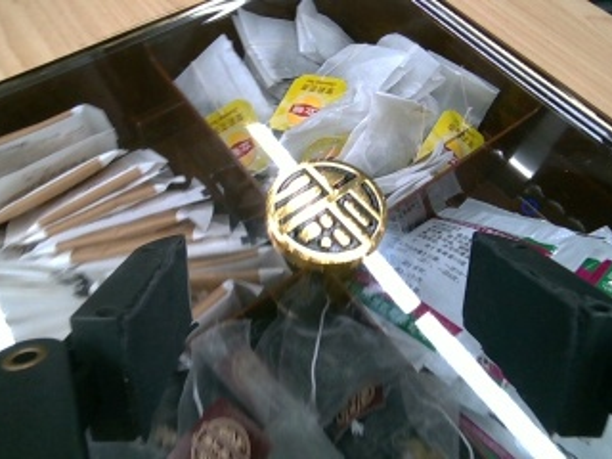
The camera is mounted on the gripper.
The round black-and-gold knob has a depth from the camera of 113 millimeters.
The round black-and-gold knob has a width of 31 millimeters.
